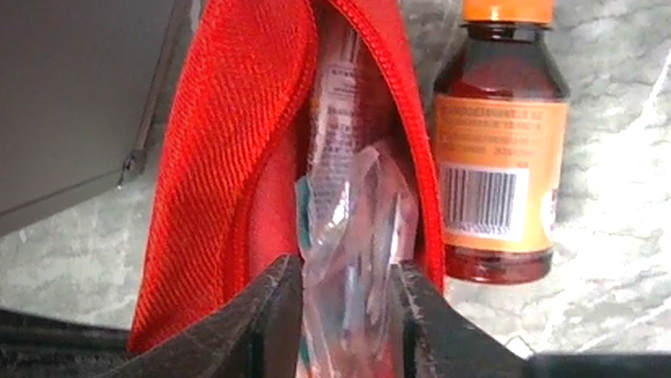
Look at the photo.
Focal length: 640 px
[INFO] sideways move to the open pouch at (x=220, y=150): left 0.030m
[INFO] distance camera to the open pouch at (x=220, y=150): 0.141m
